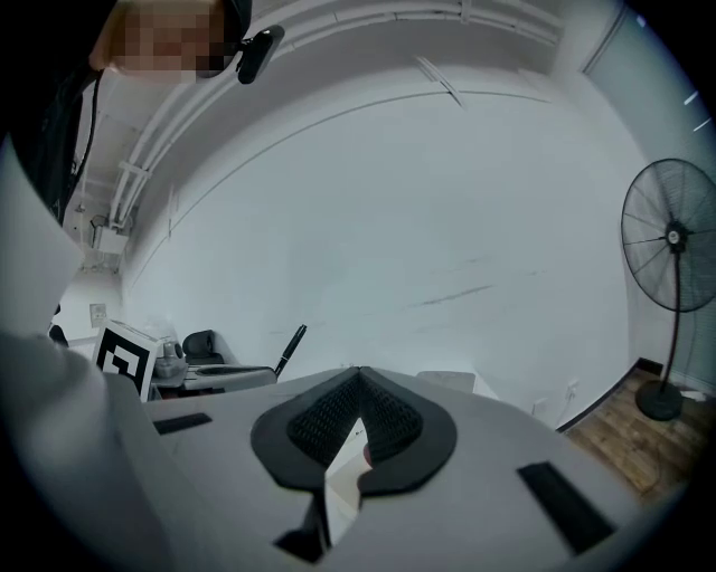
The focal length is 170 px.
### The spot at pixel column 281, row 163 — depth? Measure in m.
0.798m

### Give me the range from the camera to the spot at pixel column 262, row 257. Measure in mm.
798mm

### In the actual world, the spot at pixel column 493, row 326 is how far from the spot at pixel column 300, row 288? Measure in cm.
85.2cm

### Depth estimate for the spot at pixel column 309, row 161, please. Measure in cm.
75.9cm

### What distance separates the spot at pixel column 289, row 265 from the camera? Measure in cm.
76.2cm

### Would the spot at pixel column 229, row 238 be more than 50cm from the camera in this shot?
yes

